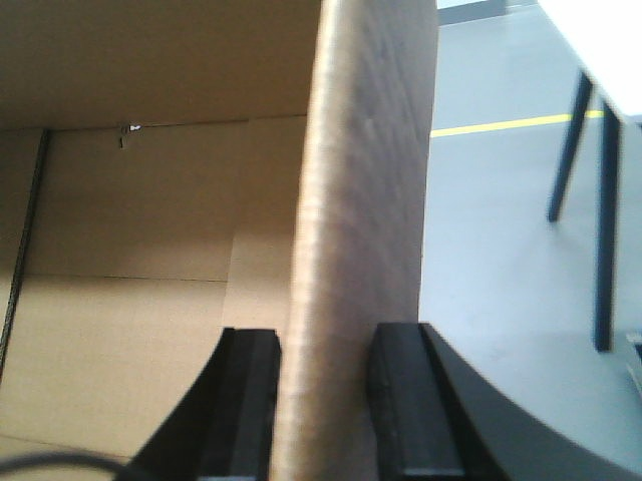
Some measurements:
Compare the depth of the point at (x=145, y=362) and the point at (x=261, y=376). Which is farther?

The point at (x=145, y=362)

Find the depth of the point at (x=256, y=380).

89 mm

Distance from camera: which is greater, the point at (x=285, y=70) or the point at (x=116, y=347)?

The point at (x=116, y=347)

What's the distance from my viewpoint to the point at (x=413, y=381)?

89 mm

Depth reading at the point at (x=131, y=234)?

383 mm

